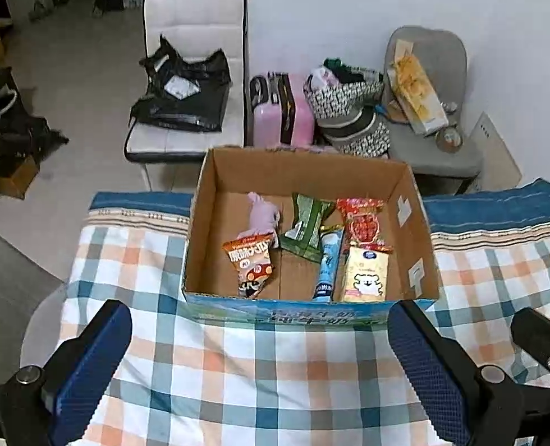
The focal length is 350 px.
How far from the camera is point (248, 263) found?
1.520ft

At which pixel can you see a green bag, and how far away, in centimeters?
(306, 227), 52.3 centimeters

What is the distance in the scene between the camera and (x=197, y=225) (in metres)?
0.473

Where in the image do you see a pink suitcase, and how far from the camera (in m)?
(283,110), 1.151 m

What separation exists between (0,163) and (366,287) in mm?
1859

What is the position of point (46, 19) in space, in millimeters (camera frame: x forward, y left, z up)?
(2817, 2642, 2345)

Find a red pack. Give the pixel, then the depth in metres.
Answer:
[363,219], 0.555 metres

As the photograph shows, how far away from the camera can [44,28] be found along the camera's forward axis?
265.4cm

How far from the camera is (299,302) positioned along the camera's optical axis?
38.8cm

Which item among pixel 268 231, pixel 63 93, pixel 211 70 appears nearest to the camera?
pixel 268 231

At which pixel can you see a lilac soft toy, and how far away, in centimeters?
(262, 210), 53.8 centimeters

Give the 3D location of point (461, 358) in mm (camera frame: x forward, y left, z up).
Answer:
(81, -52, -38)

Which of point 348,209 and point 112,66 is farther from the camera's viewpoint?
point 112,66

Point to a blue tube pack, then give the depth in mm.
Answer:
[328,264], 509 mm

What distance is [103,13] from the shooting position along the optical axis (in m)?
2.808

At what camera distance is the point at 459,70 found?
3.868 ft

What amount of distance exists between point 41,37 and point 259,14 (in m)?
2.910

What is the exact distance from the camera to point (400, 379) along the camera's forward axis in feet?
1.427

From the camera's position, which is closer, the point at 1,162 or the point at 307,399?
the point at 307,399

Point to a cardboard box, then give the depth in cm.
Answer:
[415,227], 50.0 cm

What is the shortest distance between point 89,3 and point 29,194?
3.072 metres

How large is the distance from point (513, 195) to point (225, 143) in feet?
2.866

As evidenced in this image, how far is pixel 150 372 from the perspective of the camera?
16.27 inches
